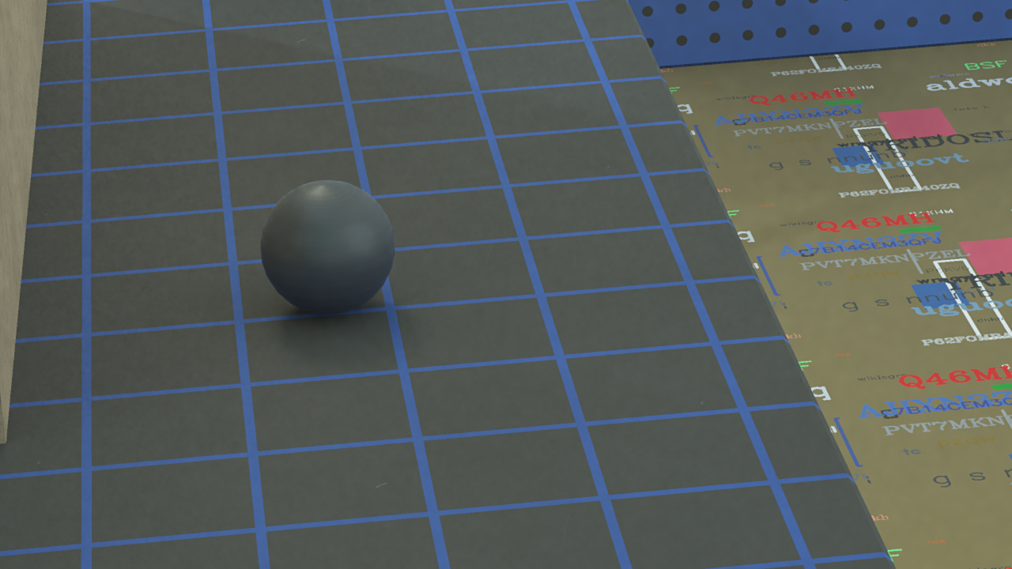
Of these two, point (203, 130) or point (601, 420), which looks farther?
point (203, 130)

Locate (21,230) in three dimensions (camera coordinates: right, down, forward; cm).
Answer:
(-15.2, -1.7, 105.3)

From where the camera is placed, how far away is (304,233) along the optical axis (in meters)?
0.976

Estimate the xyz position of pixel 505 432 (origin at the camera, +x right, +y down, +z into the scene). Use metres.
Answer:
(0.000, 0.041, 0.919)

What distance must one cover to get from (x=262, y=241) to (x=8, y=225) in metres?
0.077

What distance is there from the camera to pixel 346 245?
976 mm

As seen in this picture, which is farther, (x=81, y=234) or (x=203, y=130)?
(x=203, y=130)

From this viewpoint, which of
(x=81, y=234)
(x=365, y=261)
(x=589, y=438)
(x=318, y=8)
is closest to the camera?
(x=589, y=438)

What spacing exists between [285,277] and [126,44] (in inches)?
10.89

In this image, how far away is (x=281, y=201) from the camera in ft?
3.242

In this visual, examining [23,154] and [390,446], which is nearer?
[390,446]

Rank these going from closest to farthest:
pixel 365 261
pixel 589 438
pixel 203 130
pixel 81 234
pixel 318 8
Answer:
pixel 589 438 < pixel 365 261 < pixel 81 234 < pixel 203 130 < pixel 318 8

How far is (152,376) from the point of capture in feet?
3.161

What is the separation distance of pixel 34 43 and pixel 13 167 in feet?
0.511

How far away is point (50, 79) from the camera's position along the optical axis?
1.202 metres

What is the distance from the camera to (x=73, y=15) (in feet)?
4.157

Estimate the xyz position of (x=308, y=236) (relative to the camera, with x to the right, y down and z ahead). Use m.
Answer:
(-0.057, -0.014, 0.975)

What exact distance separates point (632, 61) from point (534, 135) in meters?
0.079

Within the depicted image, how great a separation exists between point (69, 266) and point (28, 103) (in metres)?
0.107

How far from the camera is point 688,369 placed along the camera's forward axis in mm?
952

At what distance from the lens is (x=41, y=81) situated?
1201 mm

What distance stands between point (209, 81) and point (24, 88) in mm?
91

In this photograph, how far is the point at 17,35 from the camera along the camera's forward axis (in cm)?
110.5
